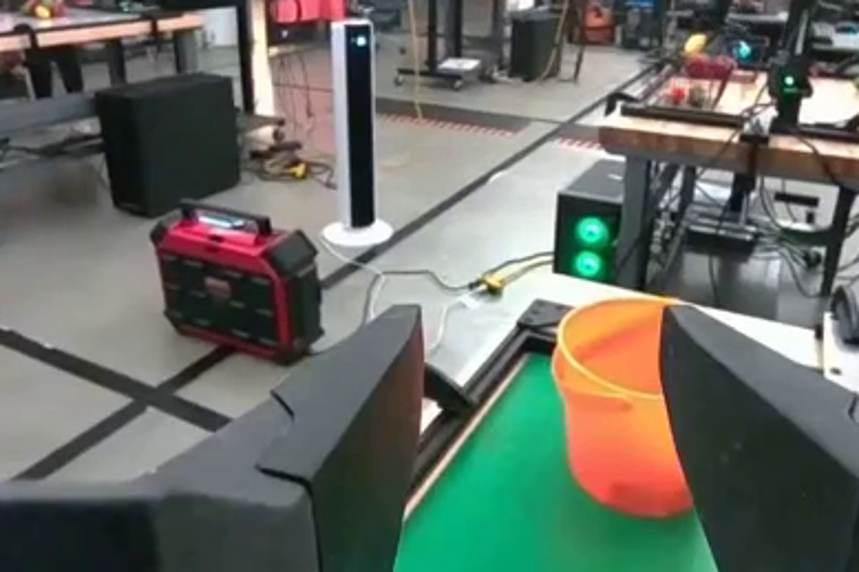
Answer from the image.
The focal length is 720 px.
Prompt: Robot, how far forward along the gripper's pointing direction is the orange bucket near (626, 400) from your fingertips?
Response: 310 mm

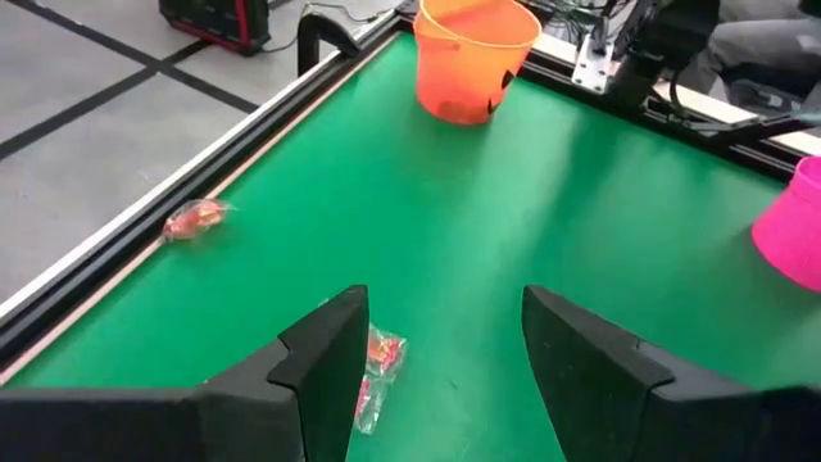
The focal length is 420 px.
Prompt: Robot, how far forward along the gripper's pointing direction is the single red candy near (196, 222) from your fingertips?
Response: 244 mm

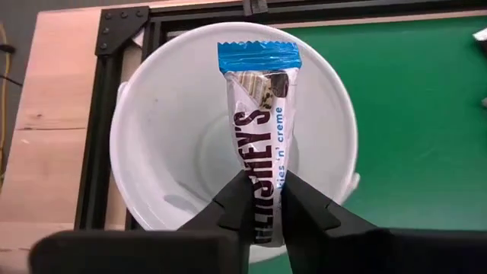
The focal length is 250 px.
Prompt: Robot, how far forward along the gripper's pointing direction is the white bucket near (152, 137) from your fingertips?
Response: 68 mm

